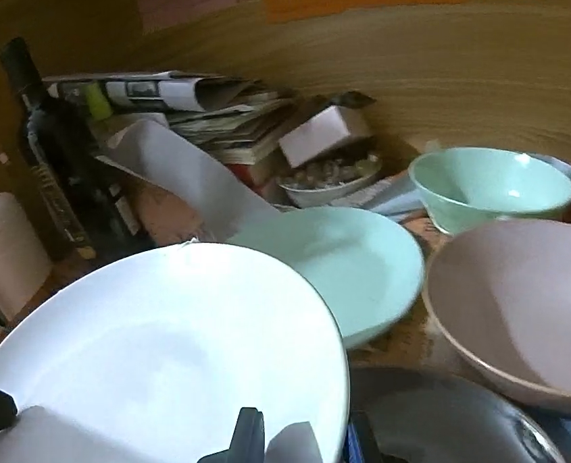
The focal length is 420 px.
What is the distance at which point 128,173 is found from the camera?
0.387 m

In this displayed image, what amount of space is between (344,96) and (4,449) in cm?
37.6

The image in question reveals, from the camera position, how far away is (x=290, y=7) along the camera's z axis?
1.305ft

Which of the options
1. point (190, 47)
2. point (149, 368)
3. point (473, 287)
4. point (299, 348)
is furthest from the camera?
point (190, 47)

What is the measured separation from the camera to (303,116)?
1.280ft

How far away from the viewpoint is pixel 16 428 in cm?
15.0

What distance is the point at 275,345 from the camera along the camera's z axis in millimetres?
138

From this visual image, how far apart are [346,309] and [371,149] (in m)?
0.192

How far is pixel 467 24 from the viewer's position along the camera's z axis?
1.084 ft

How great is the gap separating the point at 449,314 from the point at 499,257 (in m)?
0.074

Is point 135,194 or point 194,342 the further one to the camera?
point 135,194

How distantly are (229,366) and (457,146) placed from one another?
0.349 metres

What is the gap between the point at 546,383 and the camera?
0.186m

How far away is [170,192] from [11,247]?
17.2 centimetres

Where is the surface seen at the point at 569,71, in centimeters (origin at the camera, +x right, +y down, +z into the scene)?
(25.6, -16.6, 30.2)

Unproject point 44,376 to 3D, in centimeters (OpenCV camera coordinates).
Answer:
(-12.1, 6.6, 17.3)

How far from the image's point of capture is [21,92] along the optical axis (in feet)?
1.044

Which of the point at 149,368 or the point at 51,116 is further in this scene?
the point at 51,116

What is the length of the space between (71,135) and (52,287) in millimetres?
164

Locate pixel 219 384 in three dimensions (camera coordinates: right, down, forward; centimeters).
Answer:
(-2.4, 5.5, 14.3)

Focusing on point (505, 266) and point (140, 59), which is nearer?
point (505, 266)

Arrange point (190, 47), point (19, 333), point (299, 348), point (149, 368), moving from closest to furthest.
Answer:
point (299, 348)
point (149, 368)
point (19, 333)
point (190, 47)

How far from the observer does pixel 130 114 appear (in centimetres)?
39.9
